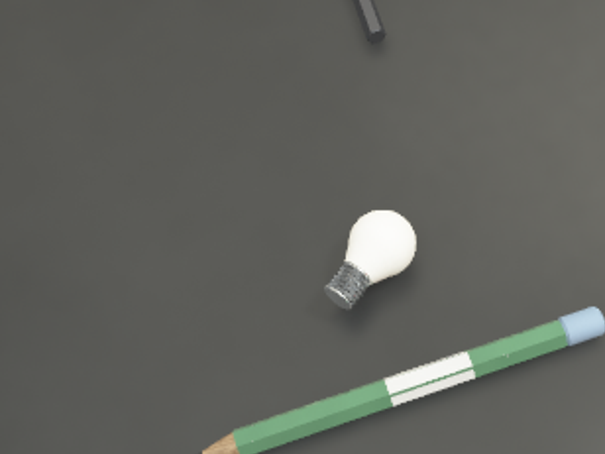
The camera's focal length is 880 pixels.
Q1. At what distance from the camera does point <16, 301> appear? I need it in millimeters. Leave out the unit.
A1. 336

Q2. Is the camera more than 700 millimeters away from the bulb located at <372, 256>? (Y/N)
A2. N

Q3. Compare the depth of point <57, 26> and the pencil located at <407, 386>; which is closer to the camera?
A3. pencil located at <407, 386>

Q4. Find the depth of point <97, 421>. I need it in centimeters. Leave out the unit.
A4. 30.6

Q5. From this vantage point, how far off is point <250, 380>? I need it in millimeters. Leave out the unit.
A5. 304

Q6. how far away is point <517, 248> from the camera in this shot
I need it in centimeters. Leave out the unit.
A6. 31.4

